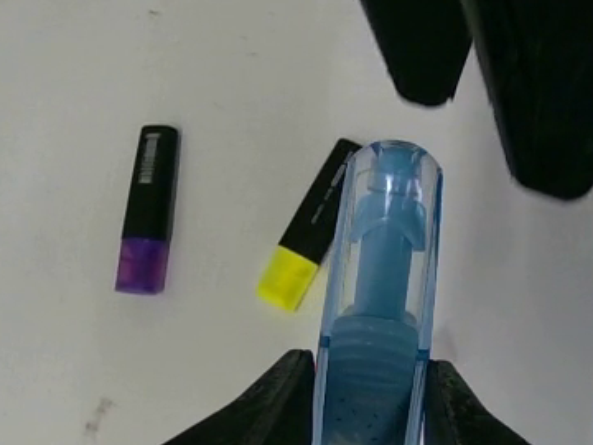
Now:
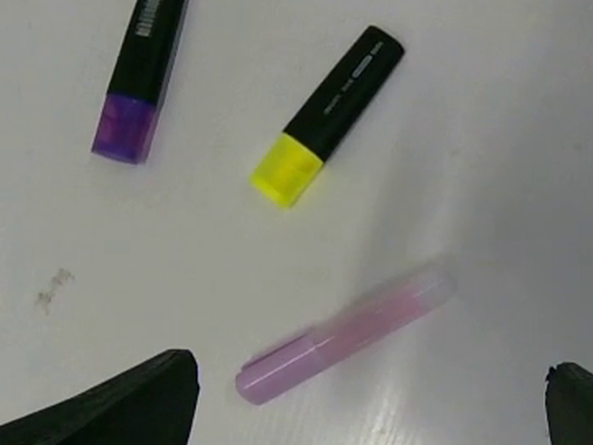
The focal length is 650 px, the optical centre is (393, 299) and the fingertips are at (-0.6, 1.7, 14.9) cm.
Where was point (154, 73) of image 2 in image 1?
[159, 213]
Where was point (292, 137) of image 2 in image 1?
[287, 248]
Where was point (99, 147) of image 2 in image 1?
[121, 286]
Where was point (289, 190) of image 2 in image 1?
[291, 295]
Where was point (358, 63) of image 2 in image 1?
[334, 173]
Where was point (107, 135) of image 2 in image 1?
[127, 275]
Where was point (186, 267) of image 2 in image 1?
[212, 378]
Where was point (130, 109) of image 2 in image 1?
[144, 248]
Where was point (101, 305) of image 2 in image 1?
[142, 425]
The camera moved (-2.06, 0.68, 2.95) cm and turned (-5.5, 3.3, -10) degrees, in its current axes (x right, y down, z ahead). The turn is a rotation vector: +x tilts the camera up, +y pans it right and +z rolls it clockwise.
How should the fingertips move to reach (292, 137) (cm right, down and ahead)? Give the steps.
Same point in image 1: (287, 248)
Lens distortion: small
Without the rotation = (287, 248) rotated by (5.5, -3.3, 10) degrees = (263, 162)
Parallax in x = 263 - 292 = -29 px
Pixels from centre = 263 - 393 = -130 px
Depth = (focal length * move right - pixels from centre * move ahead) / parallax = (650 * (-2.06) - (-130) * 2.95) / (-29) = (-1339 - (-383.5)) / (-29) = -955.5 / (-29) = 32.9 cm
Right of the camera = (x - centre x) * depth / focal length = (292 - 393) * 32.9 / 650 = -5.1 cm
Down from the camera = (y - centre y) * depth / focal length = (137 - 299) * 32.9 / 650 = -8.2 cm
Offset = (right, down, depth) - fingertips = (-5.1, -8.2, 32.9) - (-0.6, 1.7, 14.9) = (-4.5, -9.9, 18.0) cm
If I closed now, would that point be between the fingertips? no
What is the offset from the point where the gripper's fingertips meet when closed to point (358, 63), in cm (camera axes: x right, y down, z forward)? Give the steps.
Same point in image 1: (334, 173)
Lens distortion: small
Without the rotation = (334, 173) rotated by (5.5, -3.3, 10) degrees = (323, 94)
Parallax in x = 323 - 358 = -35 px
Pixels from centre = 323 - 393 = -70 px
Depth = (focal length * move right - pixels from centre * move ahead) / parallax = (650 * (-2.06) - (-70) * 2.95) / (-35) = (-1339 - (-206.5)) / (-35) = -1132.5 / (-35) = 32.4 cm
Right of the camera = (x - centre x) * depth / focal length = (358 - 393) * 32.4 / 650 = -1.7 cm
Down from the camera = (y - centre y) * depth / focal length = (63 - 299) * 32.4 / 650 = -11.8 cm
Offset = (right, down, depth) - fingertips = (-1.7, -11.8, 32.4) - (-0.6, 1.7, 14.9) = (-1.1, -13.5, 17.5) cm
If I closed now, would that point be between the fingertips? no
